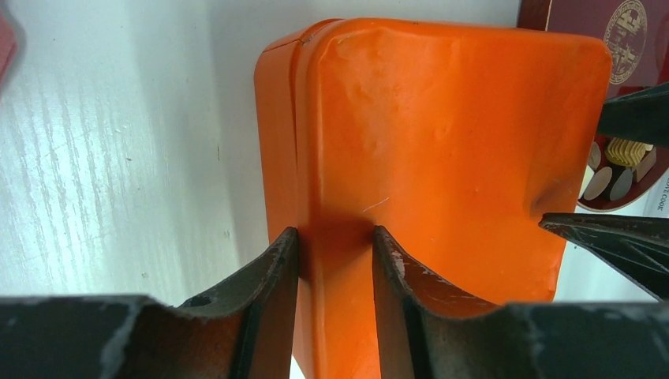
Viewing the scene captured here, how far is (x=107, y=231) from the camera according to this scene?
0.502 ft

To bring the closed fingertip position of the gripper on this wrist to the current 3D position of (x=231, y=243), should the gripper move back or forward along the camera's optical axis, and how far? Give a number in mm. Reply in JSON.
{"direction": "forward", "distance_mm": 32}

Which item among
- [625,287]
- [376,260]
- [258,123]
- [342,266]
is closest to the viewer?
[376,260]

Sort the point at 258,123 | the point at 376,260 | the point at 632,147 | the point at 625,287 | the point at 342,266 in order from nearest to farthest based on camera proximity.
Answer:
the point at 376,260, the point at 342,266, the point at 258,123, the point at 632,147, the point at 625,287

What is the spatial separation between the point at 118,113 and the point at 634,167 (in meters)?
0.416

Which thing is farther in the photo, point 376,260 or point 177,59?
point 177,59

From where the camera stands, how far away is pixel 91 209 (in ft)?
0.485

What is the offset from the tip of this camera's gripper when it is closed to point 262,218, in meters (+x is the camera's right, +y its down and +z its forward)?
(-0.040, -0.004, 0.036)

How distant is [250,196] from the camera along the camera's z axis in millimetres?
179

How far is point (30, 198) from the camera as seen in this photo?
5.40 inches

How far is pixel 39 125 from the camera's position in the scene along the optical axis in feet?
0.436

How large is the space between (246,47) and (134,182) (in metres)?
0.081

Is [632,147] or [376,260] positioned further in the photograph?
[632,147]

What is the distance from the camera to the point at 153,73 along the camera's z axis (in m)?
0.146

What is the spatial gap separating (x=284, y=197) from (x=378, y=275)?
57 millimetres

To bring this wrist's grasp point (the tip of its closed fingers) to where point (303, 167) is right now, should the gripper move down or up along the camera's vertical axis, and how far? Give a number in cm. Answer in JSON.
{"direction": "up", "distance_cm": 2.7}

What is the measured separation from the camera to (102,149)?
0.144 metres

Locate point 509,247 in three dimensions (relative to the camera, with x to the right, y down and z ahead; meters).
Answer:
(0.098, 0.033, 0.196)

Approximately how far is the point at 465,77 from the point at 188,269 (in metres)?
0.160

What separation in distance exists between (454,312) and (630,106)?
0.686ft

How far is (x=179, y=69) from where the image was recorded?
0.492 feet

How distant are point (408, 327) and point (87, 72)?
0.153 metres

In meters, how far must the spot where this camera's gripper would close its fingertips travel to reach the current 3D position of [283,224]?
0.025

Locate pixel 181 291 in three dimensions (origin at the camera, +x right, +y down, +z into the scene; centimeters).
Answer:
(-8.2, 5.2, 17.5)

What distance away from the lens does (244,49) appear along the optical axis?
16.0 cm

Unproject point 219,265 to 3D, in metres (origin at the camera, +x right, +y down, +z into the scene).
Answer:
(-0.064, 0.040, 0.181)

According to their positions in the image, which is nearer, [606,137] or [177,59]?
[177,59]
